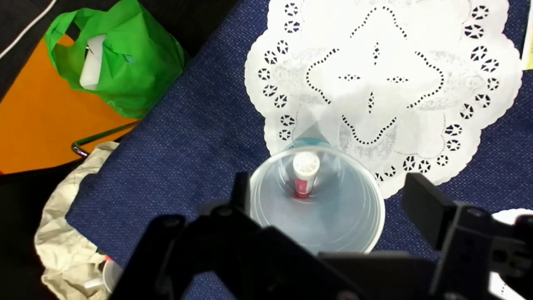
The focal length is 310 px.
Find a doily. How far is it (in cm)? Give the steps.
Position in the image: (409, 61)
Opposite edges: (250, 98), (514, 98)
Size in the image = 514 - 250 = 264 px
Actual size ~ 24.7 cm
Distance from the camera = focal length * actual size / size in the image = 310 * 24.7 / 264 = 29.0 cm
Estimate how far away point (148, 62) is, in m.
0.79
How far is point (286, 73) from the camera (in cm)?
30.4
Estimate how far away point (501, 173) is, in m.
0.30
